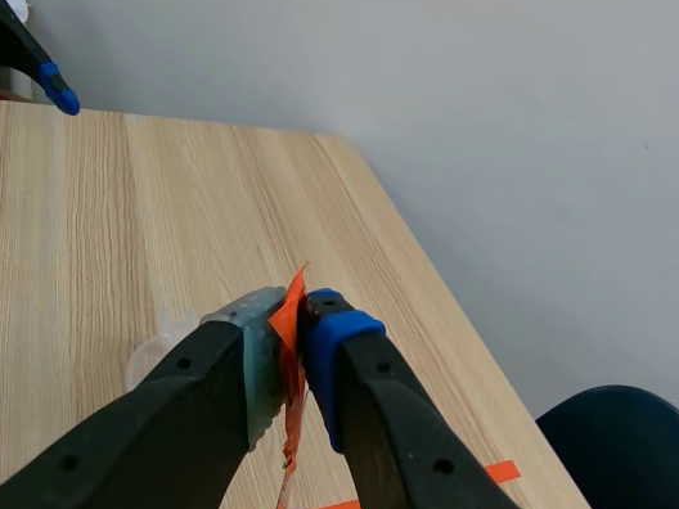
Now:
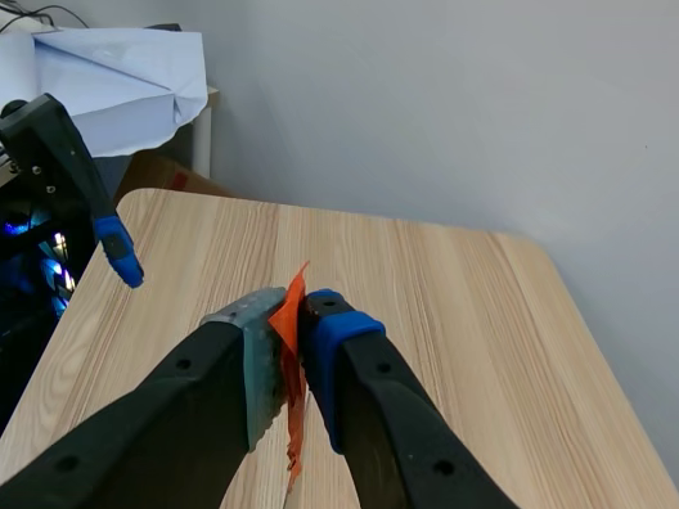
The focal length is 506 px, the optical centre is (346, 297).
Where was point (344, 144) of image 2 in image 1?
[174, 60]
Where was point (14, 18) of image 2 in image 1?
out of view
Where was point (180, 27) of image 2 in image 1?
out of view
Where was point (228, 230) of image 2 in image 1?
[80, 136]
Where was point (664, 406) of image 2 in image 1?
[452, 263]
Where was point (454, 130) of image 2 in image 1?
[273, 45]
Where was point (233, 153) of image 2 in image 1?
hidden
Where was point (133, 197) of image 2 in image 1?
out of view
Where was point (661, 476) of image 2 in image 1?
[441, 286]
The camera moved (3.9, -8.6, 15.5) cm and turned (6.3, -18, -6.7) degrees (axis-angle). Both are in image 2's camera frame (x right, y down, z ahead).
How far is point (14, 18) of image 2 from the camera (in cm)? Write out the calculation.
Same point in image 1: out of view, so can't triangulate
Estimated depth ≈ 83.5 cm
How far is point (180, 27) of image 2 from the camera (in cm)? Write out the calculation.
Same point in image 1: out of view, so can't triangulate
Estimated depth ≈ 87.5 cm
